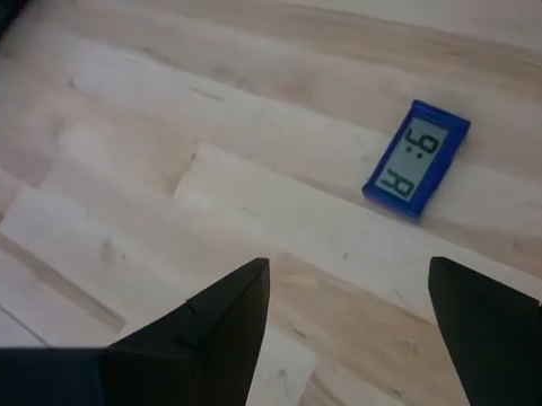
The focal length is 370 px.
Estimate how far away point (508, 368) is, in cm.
7.0
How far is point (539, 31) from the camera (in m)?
0.212
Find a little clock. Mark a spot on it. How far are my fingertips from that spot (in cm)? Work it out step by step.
Where the fingertips would meet: pixel (352, 270), depth ≈ 11.0 cm
Little clock: pixel (416, 158), depth ≈ 20.0 cm
Ahead = object depth − fingertip depth = 20.0 − 11.0 = 9.0 cm
Right of the fingertips ≈ 4.3 cm
Down from the fingertips ≈ -4.5 cm
Total distance = √(ahead² + right² + down²) = √(9.0² + 4.3² + (-4.5)²) = 10.9 cm
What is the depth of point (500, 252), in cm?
18.9
